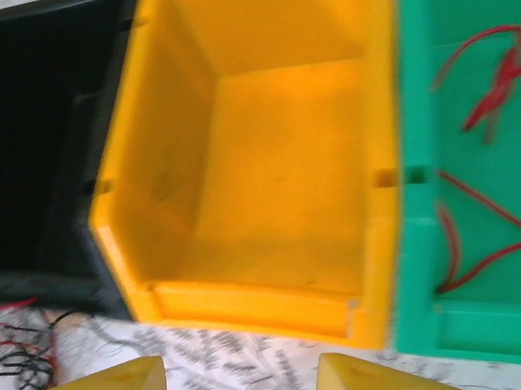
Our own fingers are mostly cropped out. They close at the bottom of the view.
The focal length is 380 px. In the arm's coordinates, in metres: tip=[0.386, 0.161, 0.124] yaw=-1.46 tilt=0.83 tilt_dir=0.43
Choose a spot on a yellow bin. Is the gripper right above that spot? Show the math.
Yellow bin: pixel (282, 182)
Going straight down, the gripper lands at: (308, 365)
Offset right in the image ≈ -0.007 m
Offset up in the image ≈ 0.100 m
Image right, in the arm's axes = (cos(yaw), sin(yaw)) = (cos(-1.46), sin(-1.46)) = (0.111, -0.994)
Image up, in the arm's axes = (-sin(yaw), cos(yaw)) = (0.994, 0.111)
Move = offset right * image right + offset up * image up = -0.007 * (0.111, -0.994) + 0.100 * (0.994, 0.111) = (0.099, 0.018) m
Goal = tip + move = (0.386, 0.161) + (0.099, 0.018) = (0.485, 0.179) m
Length of the move = sqrt(0.099^2 + 0.018^2) = 0.101 m
Lined up (within 0.02 m)? 0.101 >= 0.02, so no
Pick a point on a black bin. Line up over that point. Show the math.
Black bin: pixel (13, 182)
Going straight down, the gripper lands at: (308, 365)
Offset right in the image ≈ -0.179 m
Offset up in the image ≈ 0.116 m
Image right, in the arm's axes = (cos(yaw), sin(yaw)) = (cos(-1.46), sin(-1.46)) = (0.111, -0.994)
Image up, in the arm's axes = (-sin(yaw), cos(yaw)) = (0.994, 0.111)
Move = offset right * image right + offset up * image up = -0.179 * (0.111, -0.994) + 0.116 * (0.994, 0.111) = (0.095, 0.191) m
Goal = tip + move = (0.386, 0.161) + (0.095, 0.191) = (0.481, 0.352) m
Length of the move = sqrt(0.095^2 + 0.191^2) = 0.213 m
Lined up before the move (within 0.02 m)? 0.213 >= 0.02, so no
